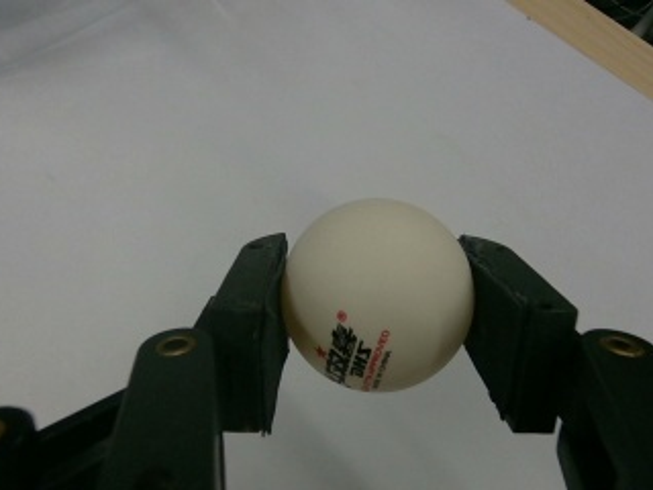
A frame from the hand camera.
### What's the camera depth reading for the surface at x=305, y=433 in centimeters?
Approx. 16.0 centimetres.

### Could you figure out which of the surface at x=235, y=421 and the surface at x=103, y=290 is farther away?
The surface at x=103, y=290.

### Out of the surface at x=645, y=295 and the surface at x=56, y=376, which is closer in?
The surface at x=56, y=376.

